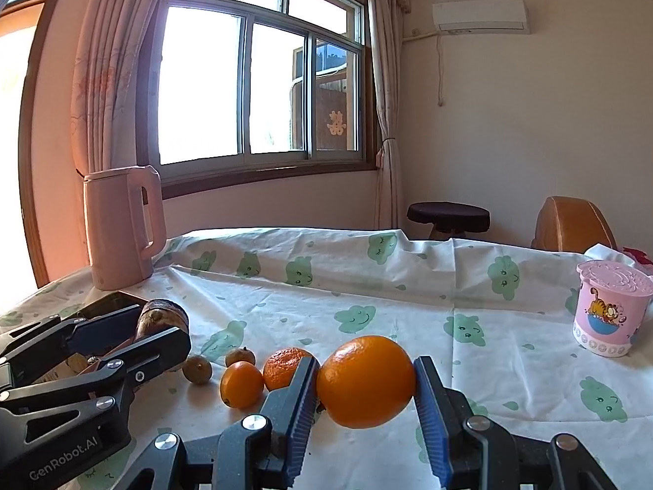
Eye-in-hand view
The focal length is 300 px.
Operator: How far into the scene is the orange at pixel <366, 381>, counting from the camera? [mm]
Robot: Roughly 102 mm from the viewpoint.
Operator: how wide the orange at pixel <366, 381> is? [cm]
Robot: Something like 4 cm.
